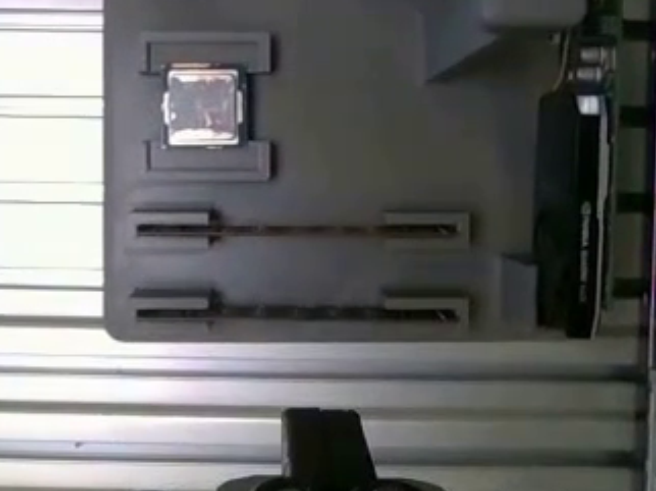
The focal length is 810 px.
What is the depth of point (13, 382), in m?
0.37
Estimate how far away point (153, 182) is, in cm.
35.5
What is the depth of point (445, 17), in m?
0.32
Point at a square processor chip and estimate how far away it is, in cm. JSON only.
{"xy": [204, 104], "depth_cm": 34.7}
